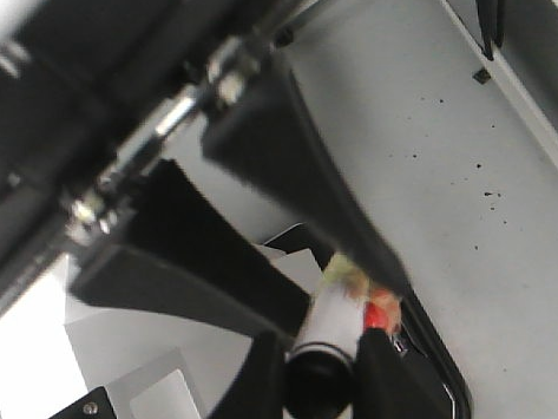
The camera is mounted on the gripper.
point (81, 41) observed depth (inches): 4.3
point (417, 263) depth (from camera) (inches): 42.4
proximity winner point (513, 314) vs point (21, 322): point (21, 322)
farther from viewpoint point (117, 177) vs point (430, 132): point (430, 132)
estimated 3D distance, point (81, 41) to point (513, 314) (inches): 40.2
